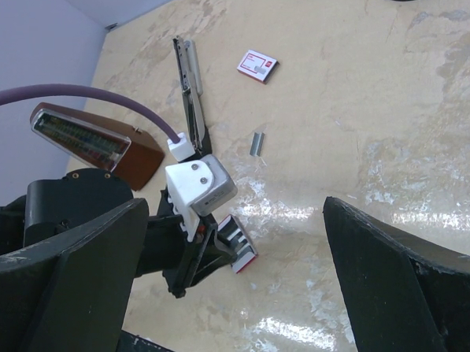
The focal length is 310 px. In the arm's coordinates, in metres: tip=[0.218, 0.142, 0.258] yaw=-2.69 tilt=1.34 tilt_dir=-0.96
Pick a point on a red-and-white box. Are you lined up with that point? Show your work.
Red-and-white box: pixel (257, 66)
Where the gripper would land if lowered straight down: (366, 259)
Offset right in the image ≈ -0.111 m
Offset up in the image ≈ 0.302 m
Image right, in the arm's axes = (cos(yaw), sin(yaw)) = (cos(-2.69), sin(-2.69)) = (-0.900, -0.436)
Image up, in the arm's axes = (-sin(yaw), cos(yaw)) = (0.436, -0.900)
Move = offset right × image right + offset up × image up = -0.111 × (-0.900, -0.436) + 0.302 × (0.436, -0.900) = (0.232, -0.223) m
Target = tip + move = (0.218, 0.142) + (0.232, -0.223) = (0.450, -0.081) m
Length of the move = √(0.232² + (-0.223)²) = 0.322 m
Lined up (within 0.02 m)? 0.322 ≥ 0.02, so no
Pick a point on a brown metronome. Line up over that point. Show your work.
Brown metronome: pixel (107, 143)
Where the gripper would land if lowered straight down: (366, 259)
Offset right in the image ≈ -0.353 m
Offset up in the image ≈ 0.199 m
Image right, in the arm's axes = (cos(yaw), sin(yaw)) = (cos(-2.69), sin(-2.69)) = (-0.900, -0.436)
Image up, in the arm's axes = (-sin(yaw), cos(yaw)) = (0.436, -0.900)
Move = offset right × image right + offset up × image up = -0.353 × (-0.900, -0.436) + 0.199 × (0.436, -0.900) = (0.404, -0.025) m
Target = tip + move = (0.218, 0.142) + (0.404, -0.025) = (0.622, 0.117) m
Length of the move = √(0.404² + (-0.025)²) = 0.405 m
Lined up to begin with (within 0.02 m)? 0.405 ≥ 0.02, so no
